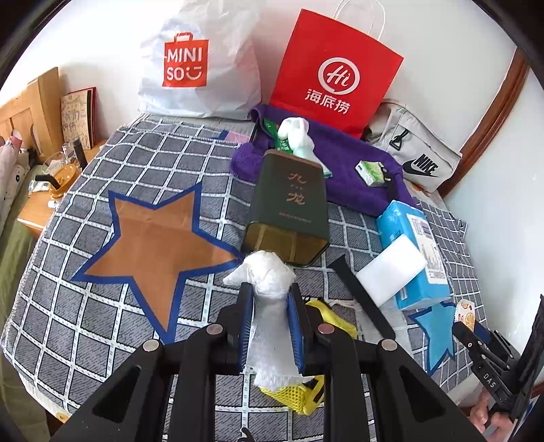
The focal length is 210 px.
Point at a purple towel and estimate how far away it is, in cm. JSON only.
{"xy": [343, 163], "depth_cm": 38.3}
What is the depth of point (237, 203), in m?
0.257
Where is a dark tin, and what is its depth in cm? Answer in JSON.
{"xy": [289, 207], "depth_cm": 19.5}
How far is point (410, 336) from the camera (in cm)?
21.7
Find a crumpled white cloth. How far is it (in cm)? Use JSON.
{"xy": [267, 275], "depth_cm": 12.0}
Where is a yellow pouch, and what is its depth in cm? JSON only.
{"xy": [299, 391], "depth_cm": 14.2}
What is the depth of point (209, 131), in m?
0.328
